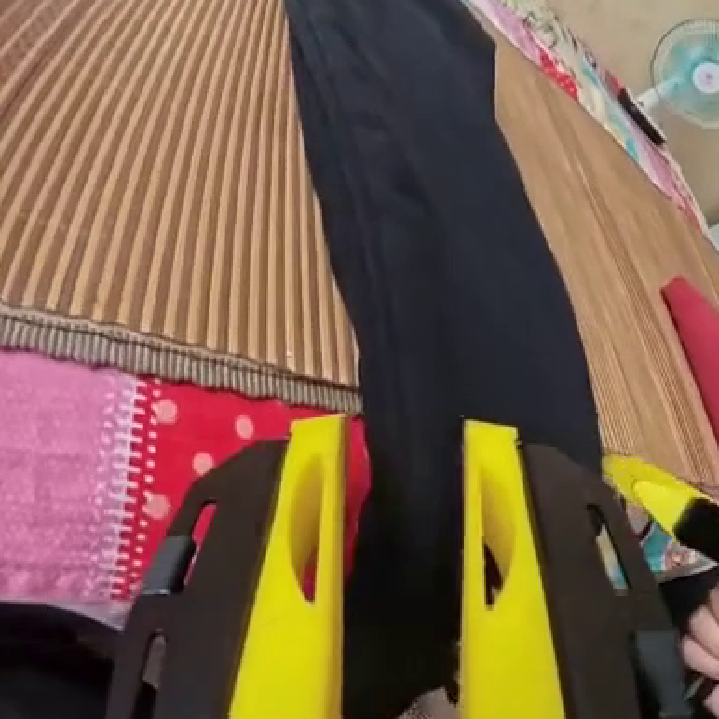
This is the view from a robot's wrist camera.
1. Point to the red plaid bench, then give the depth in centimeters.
red plaid bench not visible
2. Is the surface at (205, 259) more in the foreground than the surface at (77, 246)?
no
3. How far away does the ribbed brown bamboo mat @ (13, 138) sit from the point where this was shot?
21.6 centimeters
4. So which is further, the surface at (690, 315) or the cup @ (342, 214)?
no cup in view
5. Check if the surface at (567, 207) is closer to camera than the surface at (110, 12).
no
